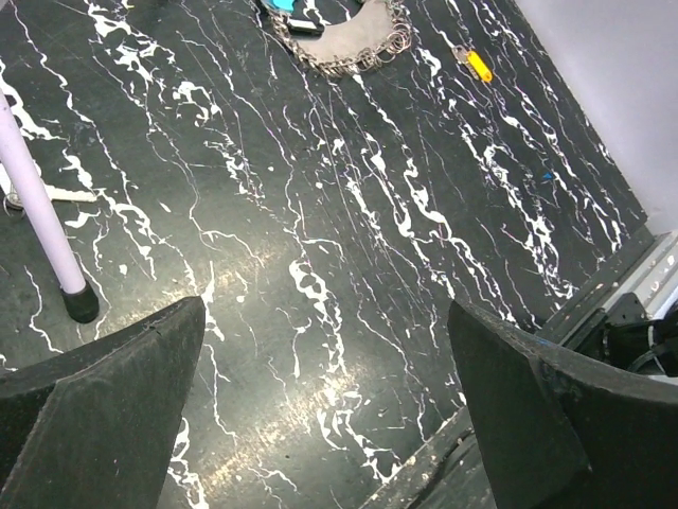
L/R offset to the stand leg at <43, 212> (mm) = 158 left
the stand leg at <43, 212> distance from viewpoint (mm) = 228
